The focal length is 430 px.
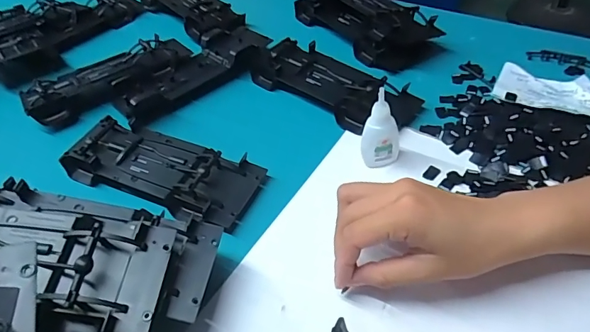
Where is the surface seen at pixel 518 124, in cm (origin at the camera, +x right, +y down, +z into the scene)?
(21.6, -4.0, 41.9)

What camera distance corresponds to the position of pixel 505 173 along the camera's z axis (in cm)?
38.5

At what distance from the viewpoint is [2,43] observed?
20.75 inches

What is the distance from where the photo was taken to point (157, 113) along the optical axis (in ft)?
1.54

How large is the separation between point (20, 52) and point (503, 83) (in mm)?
562

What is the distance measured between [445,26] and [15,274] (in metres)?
0.54

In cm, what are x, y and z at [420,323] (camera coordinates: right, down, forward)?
(9.0, 11.2, 30.8)

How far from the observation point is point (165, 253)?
0.28m

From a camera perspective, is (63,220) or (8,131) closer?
(63,220)

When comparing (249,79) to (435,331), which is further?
(249,79)

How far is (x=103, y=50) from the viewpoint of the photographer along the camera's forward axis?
0.61 metres

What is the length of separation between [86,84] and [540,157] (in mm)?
476

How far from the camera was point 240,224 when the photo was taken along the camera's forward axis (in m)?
0.38

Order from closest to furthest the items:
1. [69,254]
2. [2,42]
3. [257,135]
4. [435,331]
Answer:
[69,254] → [435,331] → [257,135] → [2,42]

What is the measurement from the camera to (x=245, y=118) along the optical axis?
497 millimetres

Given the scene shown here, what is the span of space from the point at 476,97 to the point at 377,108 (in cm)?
15.1

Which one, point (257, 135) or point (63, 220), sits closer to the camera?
point (63, 220)

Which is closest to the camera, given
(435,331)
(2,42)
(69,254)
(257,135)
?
(69,254)

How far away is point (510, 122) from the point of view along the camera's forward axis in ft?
1.38

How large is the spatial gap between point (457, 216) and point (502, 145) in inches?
6.96

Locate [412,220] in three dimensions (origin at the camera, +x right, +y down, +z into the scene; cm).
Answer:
(7.3, 3.4, 26.8)

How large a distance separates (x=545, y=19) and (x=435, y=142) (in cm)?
212.4

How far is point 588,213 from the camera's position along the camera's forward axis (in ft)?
0.92
